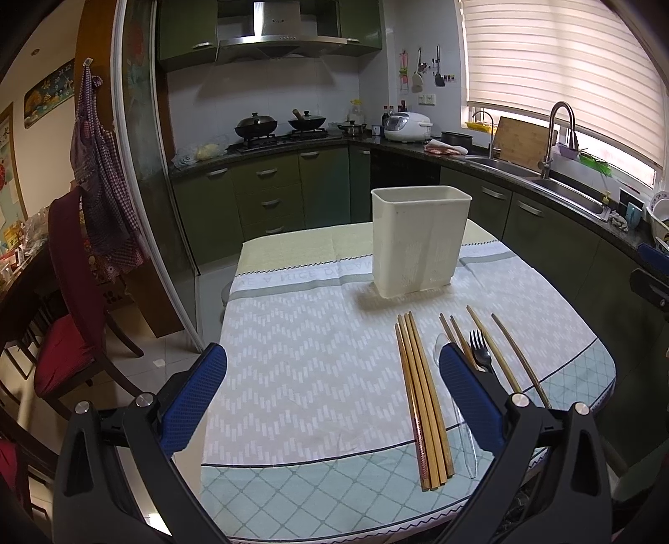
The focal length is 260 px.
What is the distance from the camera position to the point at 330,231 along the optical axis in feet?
1.975

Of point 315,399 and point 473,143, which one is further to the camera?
point 473,143

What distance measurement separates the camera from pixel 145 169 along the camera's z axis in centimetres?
91.4

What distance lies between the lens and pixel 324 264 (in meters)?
0.489

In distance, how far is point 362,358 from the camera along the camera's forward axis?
308 mm

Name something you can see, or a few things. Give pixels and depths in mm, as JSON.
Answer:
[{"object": "white holder", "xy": [420, 238], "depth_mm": 342}, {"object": "black fork", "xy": [480, 349], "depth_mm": 294}, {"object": "counter", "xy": [292, 376], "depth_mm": 291}]

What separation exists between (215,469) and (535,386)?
1.276ft

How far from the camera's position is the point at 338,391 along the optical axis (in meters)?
0.271

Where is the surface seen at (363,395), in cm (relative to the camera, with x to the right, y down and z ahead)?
(3.5, 13.6, 26.6)

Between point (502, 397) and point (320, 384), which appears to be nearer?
point (502, 397)

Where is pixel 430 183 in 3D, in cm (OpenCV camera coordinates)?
(50.0, -46.4, 118.5)

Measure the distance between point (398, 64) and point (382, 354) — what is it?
7.563 feet

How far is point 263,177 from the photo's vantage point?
161.4 cm

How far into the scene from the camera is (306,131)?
6.031ft

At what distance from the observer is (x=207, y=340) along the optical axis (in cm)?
125.4

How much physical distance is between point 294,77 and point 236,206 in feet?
4.263

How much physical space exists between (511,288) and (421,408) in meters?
0.305
